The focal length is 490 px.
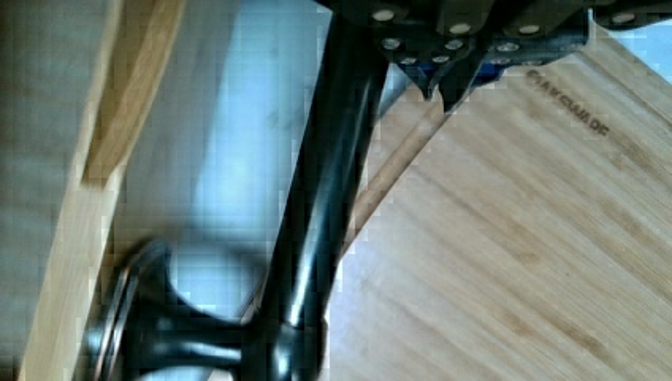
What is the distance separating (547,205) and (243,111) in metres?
0.150

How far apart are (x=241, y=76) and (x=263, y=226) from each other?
67 mm

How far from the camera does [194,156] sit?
0.695ft

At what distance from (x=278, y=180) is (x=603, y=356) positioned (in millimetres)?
182

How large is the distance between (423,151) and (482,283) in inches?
2.68

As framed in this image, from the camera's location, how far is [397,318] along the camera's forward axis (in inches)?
8.70

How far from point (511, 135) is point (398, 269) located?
0.270ft

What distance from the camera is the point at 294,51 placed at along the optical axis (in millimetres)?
220

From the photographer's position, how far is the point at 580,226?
239 mm

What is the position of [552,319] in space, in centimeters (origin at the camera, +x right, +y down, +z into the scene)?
(10.1, 6.5, 23.8)

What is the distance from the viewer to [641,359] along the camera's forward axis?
9.68 inches

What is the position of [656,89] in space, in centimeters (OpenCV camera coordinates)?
(15.6, -4.8, 24.3)

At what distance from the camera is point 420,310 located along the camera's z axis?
22.3 cm

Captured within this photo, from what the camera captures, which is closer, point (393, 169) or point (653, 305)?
point (393, 169)

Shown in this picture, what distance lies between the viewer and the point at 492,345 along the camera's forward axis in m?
0.232

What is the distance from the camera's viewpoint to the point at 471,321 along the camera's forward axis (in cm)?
22.9

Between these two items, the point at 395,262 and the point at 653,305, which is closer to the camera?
the point at 395,262

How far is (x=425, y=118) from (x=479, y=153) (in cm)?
3.1

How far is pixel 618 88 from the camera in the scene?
24.0cm

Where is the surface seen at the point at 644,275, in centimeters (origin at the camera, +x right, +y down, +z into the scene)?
(15.0, 4.5, 24.5)
